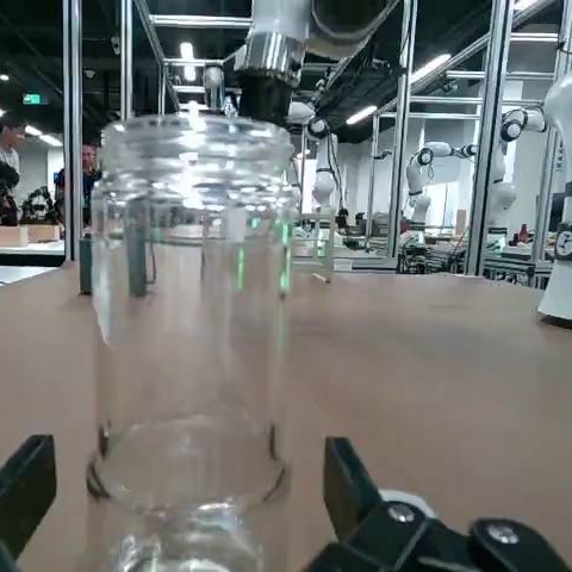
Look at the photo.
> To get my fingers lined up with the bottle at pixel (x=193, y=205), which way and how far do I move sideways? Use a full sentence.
The left-right offset of the bottle at pixel (x=193, y=205) with respect to the end effector is 0.3cm right.
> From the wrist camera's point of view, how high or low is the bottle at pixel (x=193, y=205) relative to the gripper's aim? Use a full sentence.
Viewed through the wrist-mounted camera, the bottle at pixel (x=193, y=205) is displaced vertically from the gripper's boresight by 7.6cm up.
